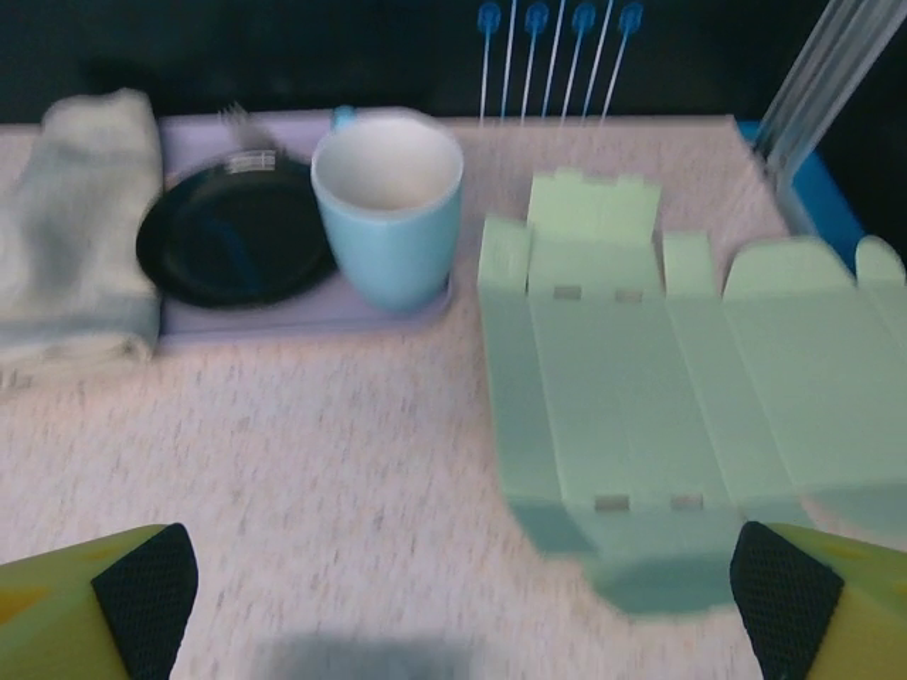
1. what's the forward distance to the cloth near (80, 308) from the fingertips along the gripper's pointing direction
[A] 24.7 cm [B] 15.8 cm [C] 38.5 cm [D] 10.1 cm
[A] 24.7 cm
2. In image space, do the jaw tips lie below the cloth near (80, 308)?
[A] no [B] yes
[B] yes
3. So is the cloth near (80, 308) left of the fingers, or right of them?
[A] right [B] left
[B] left
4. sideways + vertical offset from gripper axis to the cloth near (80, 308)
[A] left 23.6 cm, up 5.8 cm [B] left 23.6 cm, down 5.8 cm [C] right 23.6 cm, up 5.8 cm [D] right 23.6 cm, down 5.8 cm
[B] left 23.6 cm, down 5.8 cm
